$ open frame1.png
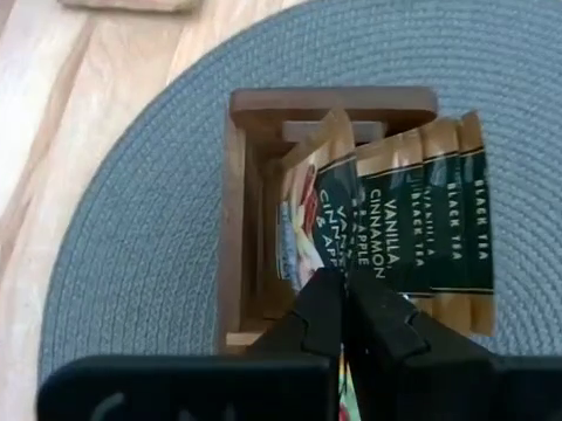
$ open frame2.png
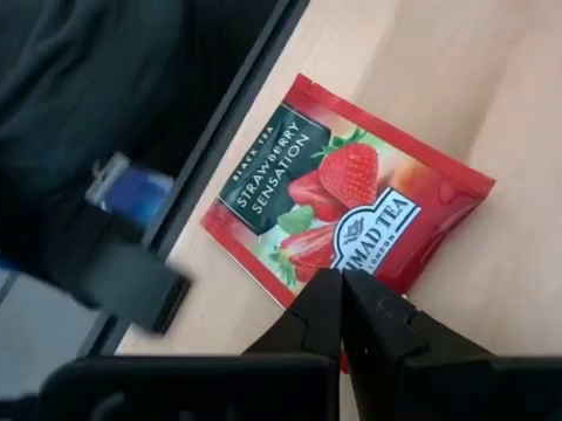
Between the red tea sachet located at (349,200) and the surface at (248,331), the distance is 0.05 meters.
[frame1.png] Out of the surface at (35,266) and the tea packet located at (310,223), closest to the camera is the tea packet located at (310,223).
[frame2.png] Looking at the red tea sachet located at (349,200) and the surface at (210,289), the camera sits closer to the red tea sachet located at (349,200).
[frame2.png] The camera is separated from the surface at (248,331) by 0.12 meters.
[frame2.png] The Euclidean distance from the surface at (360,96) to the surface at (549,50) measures 0.06 meters.
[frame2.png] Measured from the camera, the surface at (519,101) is 0.11 meters away.
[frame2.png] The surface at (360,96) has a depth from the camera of 0.13 meters.
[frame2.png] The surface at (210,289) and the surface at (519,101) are 0.11 meters apart.
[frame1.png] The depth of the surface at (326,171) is 0.12 meters.
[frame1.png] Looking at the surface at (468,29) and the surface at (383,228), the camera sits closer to the surface at (383,228).
